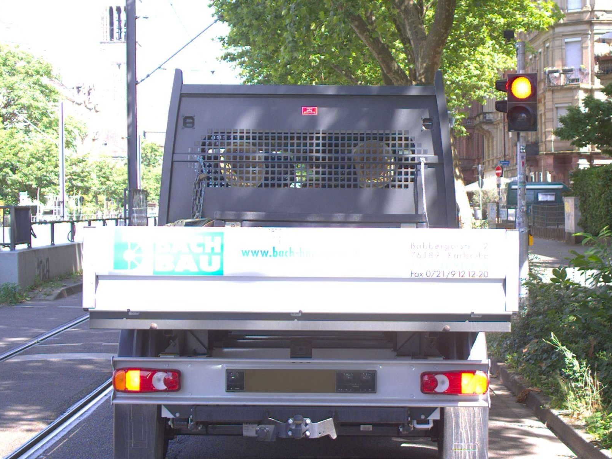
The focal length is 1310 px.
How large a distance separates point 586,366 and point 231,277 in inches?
130

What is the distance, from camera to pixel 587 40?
79275mm

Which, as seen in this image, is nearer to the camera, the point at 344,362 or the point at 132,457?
the point at 132,457

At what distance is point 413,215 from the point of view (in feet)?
28.3

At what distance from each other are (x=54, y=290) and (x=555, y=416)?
45.5 feet

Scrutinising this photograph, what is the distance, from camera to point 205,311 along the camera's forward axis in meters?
6.24

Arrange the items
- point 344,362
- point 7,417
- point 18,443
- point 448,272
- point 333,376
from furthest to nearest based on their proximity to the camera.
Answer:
point 7,417 → point 18,443 → point 344,362 → point 333,376 → point 448,272

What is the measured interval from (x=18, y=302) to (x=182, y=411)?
13688 millimetres

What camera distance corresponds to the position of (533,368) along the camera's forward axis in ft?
36.0

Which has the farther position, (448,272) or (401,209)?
(401,209)

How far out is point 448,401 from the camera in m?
6.62

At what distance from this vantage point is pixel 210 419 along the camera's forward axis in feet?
21.5

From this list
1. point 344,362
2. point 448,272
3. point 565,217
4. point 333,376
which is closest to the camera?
point 448,272

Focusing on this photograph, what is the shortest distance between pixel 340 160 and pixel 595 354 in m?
2.91

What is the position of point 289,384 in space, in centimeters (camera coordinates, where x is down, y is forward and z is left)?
(78, 669, 9)

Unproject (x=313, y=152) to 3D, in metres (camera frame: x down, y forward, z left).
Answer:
(-0.51, 8.66, -0.05)

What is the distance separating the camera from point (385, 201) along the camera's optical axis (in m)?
8.61

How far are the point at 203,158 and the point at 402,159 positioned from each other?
132cm

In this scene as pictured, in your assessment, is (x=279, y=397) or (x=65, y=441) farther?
(x=65, y=441)

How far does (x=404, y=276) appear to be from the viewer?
6.20 metres

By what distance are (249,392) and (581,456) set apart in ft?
8.20

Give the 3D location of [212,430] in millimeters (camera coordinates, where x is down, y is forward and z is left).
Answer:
(1016, 6700, 476)

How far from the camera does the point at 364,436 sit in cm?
746
